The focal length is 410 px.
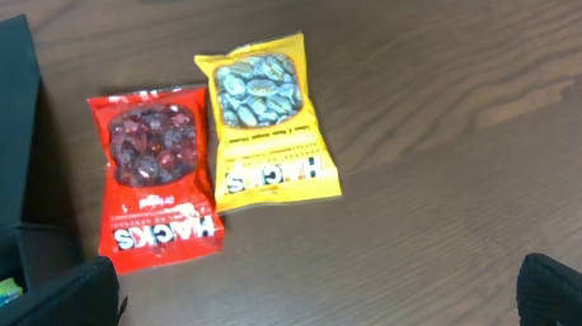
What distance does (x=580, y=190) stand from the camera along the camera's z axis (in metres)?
0.39

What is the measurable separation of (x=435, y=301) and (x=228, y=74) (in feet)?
0.94

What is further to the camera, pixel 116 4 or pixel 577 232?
pixel 116 4

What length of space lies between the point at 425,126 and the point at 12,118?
397 millimetres

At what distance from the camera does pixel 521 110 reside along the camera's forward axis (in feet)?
1.33

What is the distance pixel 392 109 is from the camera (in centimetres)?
41.1

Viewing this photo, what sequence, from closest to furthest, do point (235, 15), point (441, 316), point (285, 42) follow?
point (441, 316)
point (285, 42)
point (235, 15)

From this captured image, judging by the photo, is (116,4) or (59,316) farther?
(116,4)

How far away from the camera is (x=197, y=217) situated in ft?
1.23

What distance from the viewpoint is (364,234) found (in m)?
0.39

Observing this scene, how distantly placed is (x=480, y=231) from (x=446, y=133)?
0.325ft

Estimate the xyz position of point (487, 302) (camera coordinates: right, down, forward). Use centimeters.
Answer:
(17.9, 12.7, 37.3)

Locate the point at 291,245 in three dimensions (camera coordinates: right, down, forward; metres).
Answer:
(0.001, 0.076, 0.390)

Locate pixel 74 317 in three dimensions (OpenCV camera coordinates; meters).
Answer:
(-0.042, 0.030, 0.084)

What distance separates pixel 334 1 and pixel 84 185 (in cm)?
31.8

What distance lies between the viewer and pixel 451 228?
1.268ft

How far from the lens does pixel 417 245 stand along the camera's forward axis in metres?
0.39

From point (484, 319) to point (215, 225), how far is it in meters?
0.26

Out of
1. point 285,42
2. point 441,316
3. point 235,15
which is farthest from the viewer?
point 235,15

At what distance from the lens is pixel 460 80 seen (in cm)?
41.5

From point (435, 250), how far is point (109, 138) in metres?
0.32

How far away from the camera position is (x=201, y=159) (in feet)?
1.27
